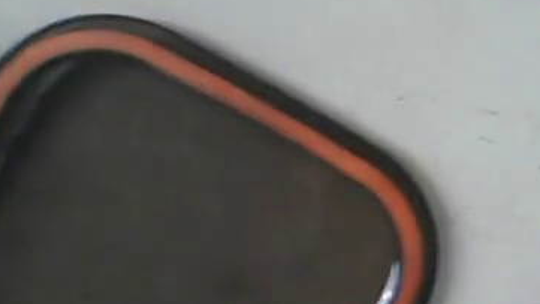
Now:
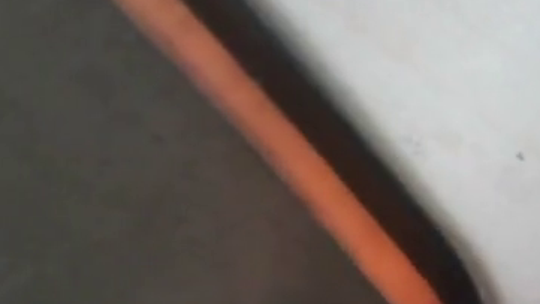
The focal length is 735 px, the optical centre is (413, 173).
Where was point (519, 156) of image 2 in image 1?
[400, 89]
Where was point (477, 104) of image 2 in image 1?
[372, 73]
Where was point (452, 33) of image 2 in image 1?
[349, 47]
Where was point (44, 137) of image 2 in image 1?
[193, 157]
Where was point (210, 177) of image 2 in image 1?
[269, 149]
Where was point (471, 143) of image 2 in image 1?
[377, 91]
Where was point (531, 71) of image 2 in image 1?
[389, 50]
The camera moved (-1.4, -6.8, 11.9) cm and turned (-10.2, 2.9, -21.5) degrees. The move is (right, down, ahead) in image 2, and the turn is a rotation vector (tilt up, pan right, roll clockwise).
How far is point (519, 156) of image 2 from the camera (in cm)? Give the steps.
Same point in image 1: (400, 89)
Lens distortion: small
With the camera's turn undone = (400, 89) rotated by (10.2, -2.9, 21.5) degrees = (420, -51)
Shift in y = -51 - 156 = -207 px
Pixels from centre = -51 - 173 = -224 px
Depth = (focal length × move down - pixels from centre × move ahead) / shift = (735 × (-6.8) - (-224) × 11.9) / (-207) = (-4998 - (-2665.6)) / (-207) = -2332.4 / (-207) = 11.3 cm
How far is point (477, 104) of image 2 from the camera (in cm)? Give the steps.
Same point in image 1: (372, 73)
Lens distortion: small
With the camera's turn undone = (372, 73) rotated by (10.2, -2.9, 21.5) degrees = (399, -78)
Shift in y = -78 - 104 = -182 px
Pixels from centre = -78 - 173 = -251 px
Depth = (focal length × move down - pixels from centre × move ahead) / shift = (735 × (-6.8) - (-251) × 11.9) / (-182) = (-4998 - (-2986.9)) / (-182) = -2011.1 / (-182) = 11.0 cm
